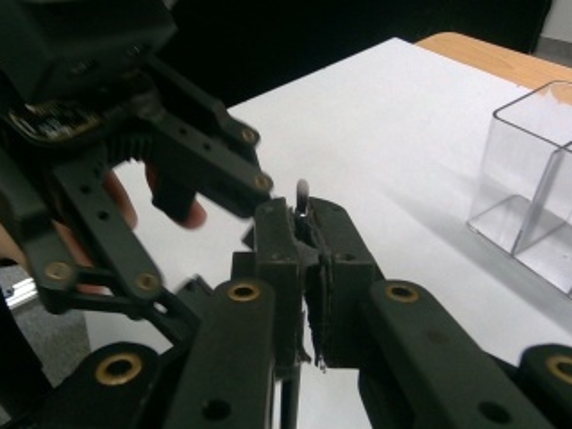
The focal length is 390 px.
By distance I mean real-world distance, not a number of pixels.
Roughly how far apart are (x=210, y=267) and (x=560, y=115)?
27.6 centimetres

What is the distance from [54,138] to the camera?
0.121 m

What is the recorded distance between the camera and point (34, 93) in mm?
119

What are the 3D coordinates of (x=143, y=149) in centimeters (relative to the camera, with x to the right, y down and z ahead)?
(-5.6, -2.6, 14.9)

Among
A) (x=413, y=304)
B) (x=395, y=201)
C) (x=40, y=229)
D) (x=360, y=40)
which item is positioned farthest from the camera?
(x=360, y=40)

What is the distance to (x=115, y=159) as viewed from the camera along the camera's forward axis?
149 millimetres

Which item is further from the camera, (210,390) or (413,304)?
(413,304)

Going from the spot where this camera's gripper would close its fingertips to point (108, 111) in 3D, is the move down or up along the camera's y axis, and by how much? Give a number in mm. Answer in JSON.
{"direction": "up", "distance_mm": 44}

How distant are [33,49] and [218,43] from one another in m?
1.125

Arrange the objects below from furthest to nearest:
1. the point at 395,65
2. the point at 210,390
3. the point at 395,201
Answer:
the point at 395,65 > the point at 395,201 > the point at 210,390

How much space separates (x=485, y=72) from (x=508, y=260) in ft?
0.926

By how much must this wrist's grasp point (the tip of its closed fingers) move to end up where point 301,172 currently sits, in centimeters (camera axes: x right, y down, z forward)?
(1.3, -4.9, 28.5)

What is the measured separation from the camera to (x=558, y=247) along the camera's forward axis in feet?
0.840

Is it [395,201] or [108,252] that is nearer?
[108,252]

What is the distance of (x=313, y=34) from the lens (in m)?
1.259

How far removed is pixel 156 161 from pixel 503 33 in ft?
5.083

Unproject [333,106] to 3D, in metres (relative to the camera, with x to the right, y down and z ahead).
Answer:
(0.056, -0.131, 0.475)

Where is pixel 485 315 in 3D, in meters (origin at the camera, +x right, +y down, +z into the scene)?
(0.131, 0.067, 0.266)

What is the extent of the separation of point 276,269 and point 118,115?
9.5cm

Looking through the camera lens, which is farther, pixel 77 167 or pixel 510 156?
pixel 510 156

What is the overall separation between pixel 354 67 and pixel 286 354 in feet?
1.696

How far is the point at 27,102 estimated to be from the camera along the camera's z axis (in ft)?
0.399

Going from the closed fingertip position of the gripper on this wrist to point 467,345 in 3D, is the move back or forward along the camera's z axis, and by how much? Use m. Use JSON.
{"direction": "back", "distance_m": 0.053}

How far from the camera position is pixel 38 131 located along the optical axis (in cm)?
12.0

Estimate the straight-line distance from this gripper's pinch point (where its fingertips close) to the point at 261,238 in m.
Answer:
0.023

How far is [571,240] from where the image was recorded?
24.5cm

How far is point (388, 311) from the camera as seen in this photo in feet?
0.221
